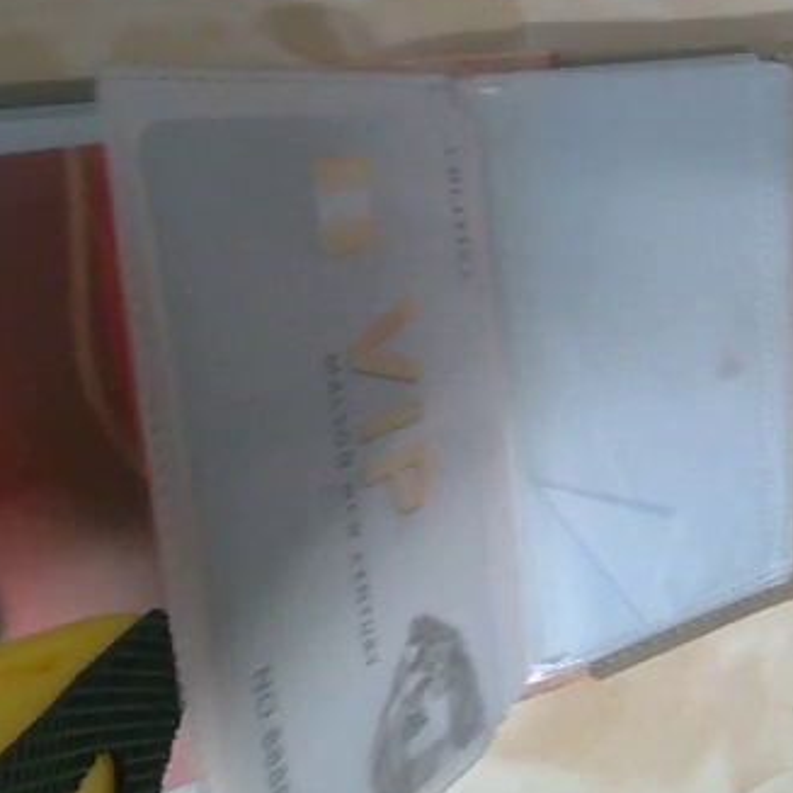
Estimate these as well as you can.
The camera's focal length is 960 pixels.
If a line-scan sensor read this frame column by column starting from the left edge, which would it capture first, the red card at <6, 362> or the whitish-grey VIP card at <335, 508>?
Answer: the red card
If a wiper moved leftward across the whole photo, which would it pass later, the red card at <6, 362> or the whitish-grey VIP card at <335, 508>?
Answer: the red card
With a dark bar growing down from the image's top, would the whitish-grey VIP card at <335, 508> stay uncovered longer than the red card at <6, 362>?
Answer: yes
